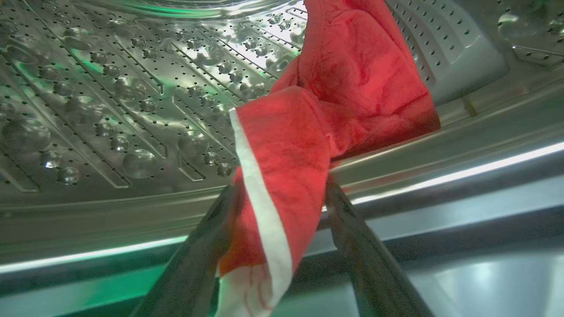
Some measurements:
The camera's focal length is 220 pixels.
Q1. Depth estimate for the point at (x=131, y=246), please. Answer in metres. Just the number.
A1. 0.091

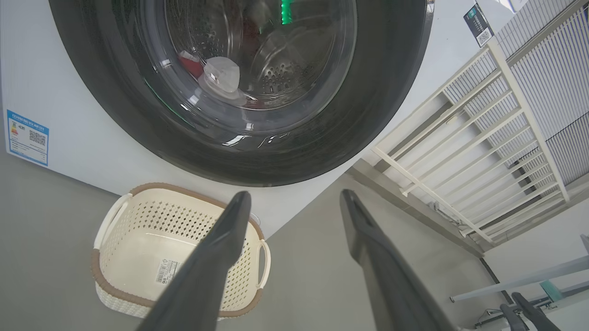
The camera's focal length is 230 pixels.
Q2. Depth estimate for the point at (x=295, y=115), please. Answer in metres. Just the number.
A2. 0.425

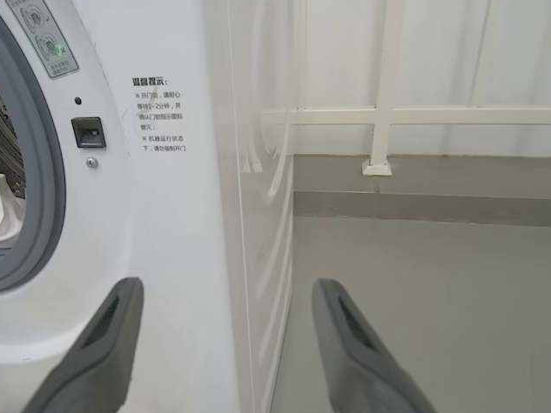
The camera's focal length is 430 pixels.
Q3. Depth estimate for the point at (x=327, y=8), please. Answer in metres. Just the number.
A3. 1.204

